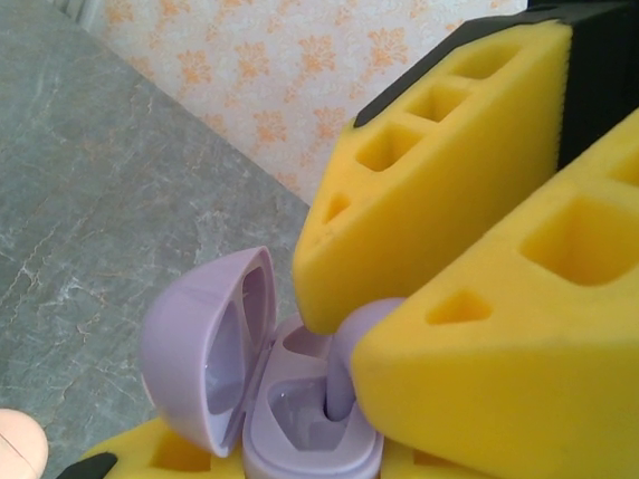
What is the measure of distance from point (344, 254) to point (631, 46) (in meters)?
0.070

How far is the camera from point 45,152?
1.272ft

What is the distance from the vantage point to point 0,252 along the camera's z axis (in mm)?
296

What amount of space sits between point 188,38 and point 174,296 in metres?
0.660

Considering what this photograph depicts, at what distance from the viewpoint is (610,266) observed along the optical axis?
51 millimetres

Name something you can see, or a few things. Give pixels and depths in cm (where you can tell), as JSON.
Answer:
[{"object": "lid", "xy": [196, 348], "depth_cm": 5.5}, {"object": "lilac charging case", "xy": [310, 450]}, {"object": "lilac earbud", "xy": [342, 356], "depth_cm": 6.4}]

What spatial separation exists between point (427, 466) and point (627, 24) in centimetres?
8.4

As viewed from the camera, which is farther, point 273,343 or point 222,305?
point 273,343

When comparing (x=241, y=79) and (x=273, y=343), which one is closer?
(x=273, y=343)

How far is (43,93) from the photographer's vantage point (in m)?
0.445

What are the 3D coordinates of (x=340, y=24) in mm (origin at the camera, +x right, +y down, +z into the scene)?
(27, -279, 571)

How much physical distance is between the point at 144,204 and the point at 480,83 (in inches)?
15.62

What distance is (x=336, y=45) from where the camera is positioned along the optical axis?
582 millimetres

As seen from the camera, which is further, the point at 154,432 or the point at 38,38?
the point at 38,38

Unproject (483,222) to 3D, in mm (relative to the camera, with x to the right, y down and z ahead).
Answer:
(31, -3, 83)

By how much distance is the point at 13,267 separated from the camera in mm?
295

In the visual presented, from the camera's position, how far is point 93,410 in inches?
10.28

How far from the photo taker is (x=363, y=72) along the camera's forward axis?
23.12 inches
